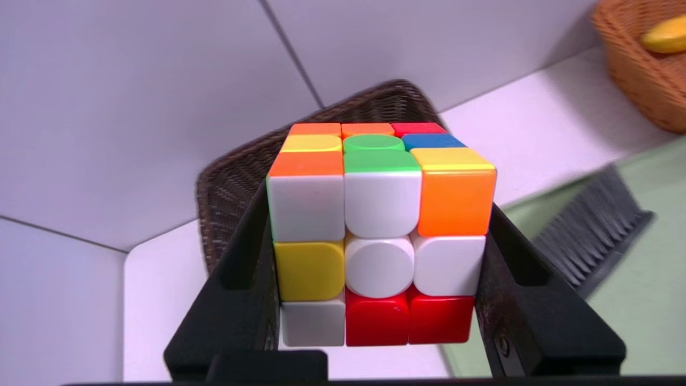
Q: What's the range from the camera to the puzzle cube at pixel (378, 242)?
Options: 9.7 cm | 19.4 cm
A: 9.7 cm
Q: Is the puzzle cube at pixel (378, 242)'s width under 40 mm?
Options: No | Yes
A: Yes
